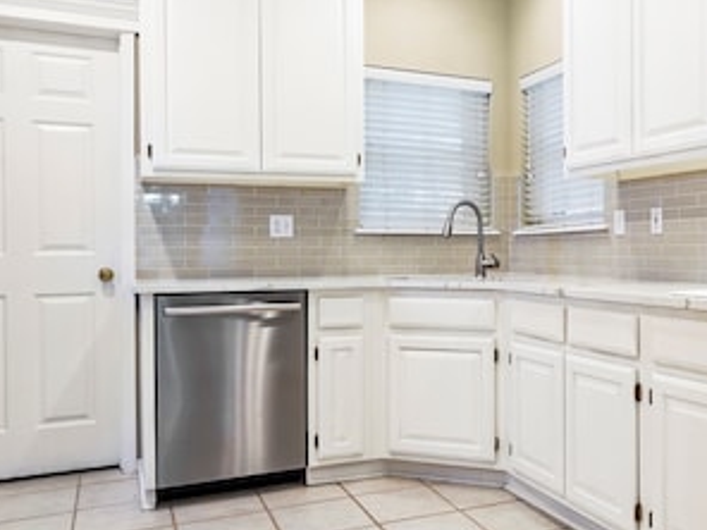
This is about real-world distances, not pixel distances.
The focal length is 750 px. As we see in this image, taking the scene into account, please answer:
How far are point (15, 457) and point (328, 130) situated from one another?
2083 mm

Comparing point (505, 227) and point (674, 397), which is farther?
point (505, 227)

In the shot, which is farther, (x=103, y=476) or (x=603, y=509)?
(x=103, y=476)

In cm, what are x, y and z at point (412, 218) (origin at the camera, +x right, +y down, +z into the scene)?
(34, -25, 410)

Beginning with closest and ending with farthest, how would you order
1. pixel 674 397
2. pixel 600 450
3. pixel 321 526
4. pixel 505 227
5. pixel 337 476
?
pixel 674 397 → pixel 600 450 → pixel 321 526 → pixel 337 476 → pixel 505 227

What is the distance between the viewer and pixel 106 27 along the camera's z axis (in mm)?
3703

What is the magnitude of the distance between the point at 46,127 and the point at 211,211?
811mm

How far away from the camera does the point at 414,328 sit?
3.36 meters

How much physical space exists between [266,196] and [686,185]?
2018 mm

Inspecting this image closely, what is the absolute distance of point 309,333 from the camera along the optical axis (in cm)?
337

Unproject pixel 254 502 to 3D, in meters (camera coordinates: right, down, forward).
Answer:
(-0.39, 0.99, 3.23)

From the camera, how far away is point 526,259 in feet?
13.3

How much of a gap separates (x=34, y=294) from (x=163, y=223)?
66cm

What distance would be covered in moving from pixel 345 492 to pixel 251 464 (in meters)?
0.42

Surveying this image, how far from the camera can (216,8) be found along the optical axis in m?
3.47

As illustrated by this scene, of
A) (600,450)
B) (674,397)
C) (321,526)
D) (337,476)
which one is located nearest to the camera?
(674,397)

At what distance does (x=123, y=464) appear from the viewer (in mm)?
3798

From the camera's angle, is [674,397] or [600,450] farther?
[600,450]

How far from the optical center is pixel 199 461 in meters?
3.25

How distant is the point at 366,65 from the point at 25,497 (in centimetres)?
259

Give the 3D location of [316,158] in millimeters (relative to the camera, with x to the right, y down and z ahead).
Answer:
(-152, -498, 3608)

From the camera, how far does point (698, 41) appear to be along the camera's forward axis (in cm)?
238

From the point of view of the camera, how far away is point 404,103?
4.12 meters
